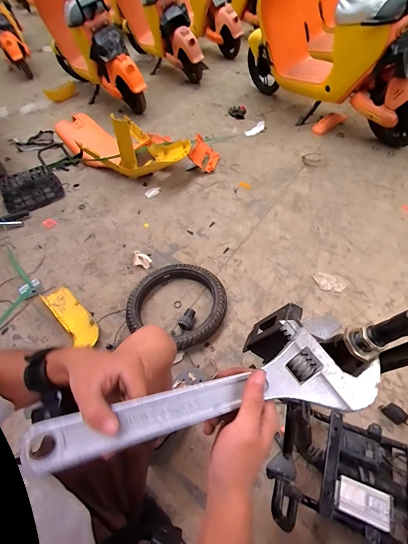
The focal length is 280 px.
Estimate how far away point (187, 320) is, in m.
0.974
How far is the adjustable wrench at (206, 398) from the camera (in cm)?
28.1
